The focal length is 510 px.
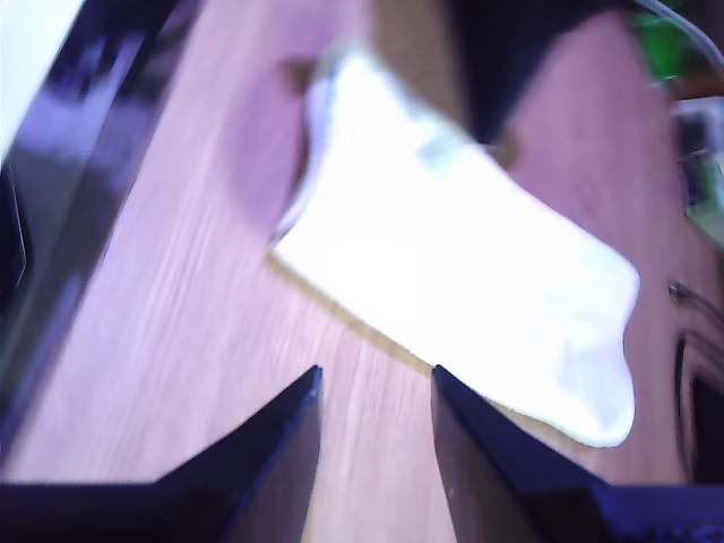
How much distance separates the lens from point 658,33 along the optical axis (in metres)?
0.560

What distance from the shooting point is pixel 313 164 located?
0.746 feet

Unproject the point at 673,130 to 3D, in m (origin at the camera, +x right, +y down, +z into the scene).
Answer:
(0.331, -0.156, 0.560)

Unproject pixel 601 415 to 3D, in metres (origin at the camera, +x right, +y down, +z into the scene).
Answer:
(0.133, 0.081, 0.295)

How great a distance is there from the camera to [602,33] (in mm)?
504

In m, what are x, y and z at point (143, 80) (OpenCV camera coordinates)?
(-0.083, -0.071, 0.188)

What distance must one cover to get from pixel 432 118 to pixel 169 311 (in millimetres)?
179

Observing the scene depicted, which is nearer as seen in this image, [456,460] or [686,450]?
[456,460]

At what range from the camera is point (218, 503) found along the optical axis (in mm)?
65

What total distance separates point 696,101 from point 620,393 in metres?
0.404

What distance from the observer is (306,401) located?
0.107 meters

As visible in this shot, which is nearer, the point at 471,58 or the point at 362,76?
the point at 471,58

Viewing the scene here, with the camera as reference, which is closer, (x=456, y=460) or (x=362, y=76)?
(x=456, y=460)

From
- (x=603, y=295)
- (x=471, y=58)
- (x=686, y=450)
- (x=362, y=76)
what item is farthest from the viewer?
(x=686, y=450)

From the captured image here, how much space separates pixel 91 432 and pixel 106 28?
0.139 metres

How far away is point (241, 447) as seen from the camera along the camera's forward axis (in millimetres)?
89

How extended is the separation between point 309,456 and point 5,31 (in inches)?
6.38

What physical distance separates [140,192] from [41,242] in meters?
0.035

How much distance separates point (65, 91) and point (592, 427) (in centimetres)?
29.4

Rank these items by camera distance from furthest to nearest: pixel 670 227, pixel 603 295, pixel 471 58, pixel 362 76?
pixel 670 227, pixel 603 295, pixel 362 76, pixel 471 58

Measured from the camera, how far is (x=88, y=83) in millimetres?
175

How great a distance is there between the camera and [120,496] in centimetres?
5.6

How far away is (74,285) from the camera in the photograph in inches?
6.14
